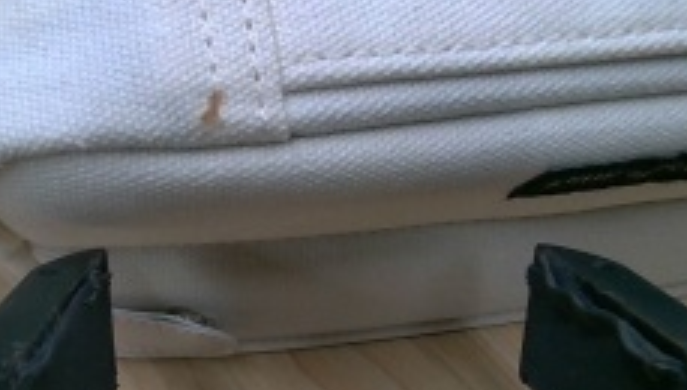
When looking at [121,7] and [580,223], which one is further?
[580,223]

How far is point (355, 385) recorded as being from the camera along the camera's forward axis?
15.8 centimetres

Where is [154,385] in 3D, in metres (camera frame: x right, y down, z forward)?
(-0.045, 0.046, 0.149)

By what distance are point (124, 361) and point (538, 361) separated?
9.9cm

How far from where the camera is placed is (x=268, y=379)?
0.155 metres

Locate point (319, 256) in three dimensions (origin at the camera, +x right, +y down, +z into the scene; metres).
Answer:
(-0.005, 0.013, 0.132)

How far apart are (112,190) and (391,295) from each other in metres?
0.076

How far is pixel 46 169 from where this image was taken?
92 mm

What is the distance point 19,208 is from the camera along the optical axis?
0.089 m

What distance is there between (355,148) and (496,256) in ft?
0.184

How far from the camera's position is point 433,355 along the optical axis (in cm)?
16.7

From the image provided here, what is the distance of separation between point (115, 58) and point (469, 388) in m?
0.118

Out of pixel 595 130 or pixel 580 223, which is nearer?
pixel 595 130

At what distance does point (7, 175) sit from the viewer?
0.308 ft

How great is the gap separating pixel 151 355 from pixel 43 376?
8.8 cm

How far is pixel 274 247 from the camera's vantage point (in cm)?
12.7

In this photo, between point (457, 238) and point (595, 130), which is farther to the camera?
point (457, 238)

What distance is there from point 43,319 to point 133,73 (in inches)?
1.44

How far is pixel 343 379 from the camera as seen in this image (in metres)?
0.159

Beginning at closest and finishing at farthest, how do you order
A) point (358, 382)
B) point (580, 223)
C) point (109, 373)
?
point (109, 373)
point (580, 223)
point (358, 382)

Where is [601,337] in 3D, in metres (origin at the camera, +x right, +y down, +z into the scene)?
(0.032, 0.018, 0.085)

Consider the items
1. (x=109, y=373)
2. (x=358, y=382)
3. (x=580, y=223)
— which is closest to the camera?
(x=109, y=373)

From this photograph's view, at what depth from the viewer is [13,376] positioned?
0.061m
